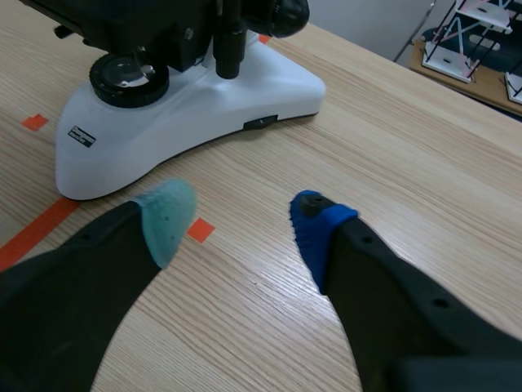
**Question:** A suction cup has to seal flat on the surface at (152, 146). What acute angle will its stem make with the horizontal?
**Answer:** 4 deg

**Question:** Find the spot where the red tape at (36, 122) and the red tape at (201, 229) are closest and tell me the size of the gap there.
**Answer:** 194 mm

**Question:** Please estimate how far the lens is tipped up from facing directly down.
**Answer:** 32 deg

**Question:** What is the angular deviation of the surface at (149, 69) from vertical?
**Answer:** 85 deg

